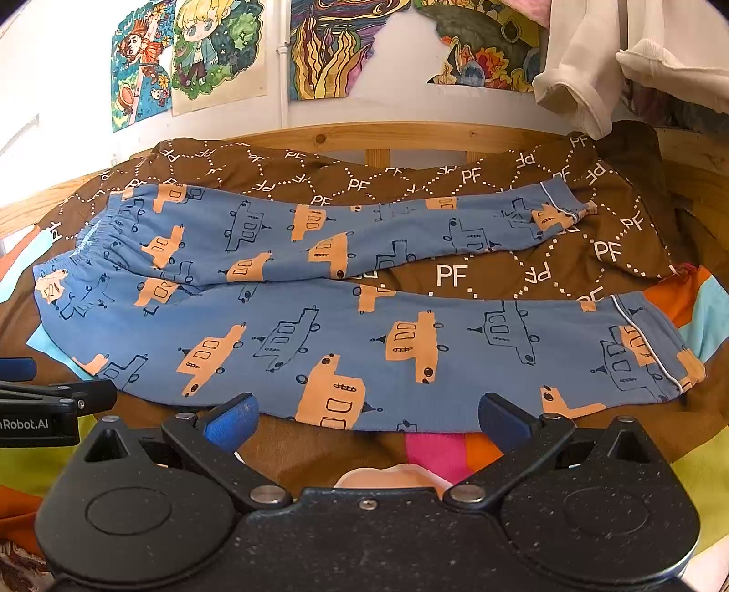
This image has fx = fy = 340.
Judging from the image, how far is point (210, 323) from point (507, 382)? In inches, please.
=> ~10.5 inches
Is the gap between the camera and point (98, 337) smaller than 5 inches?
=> No
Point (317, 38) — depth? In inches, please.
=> Close to 20.7 inches.
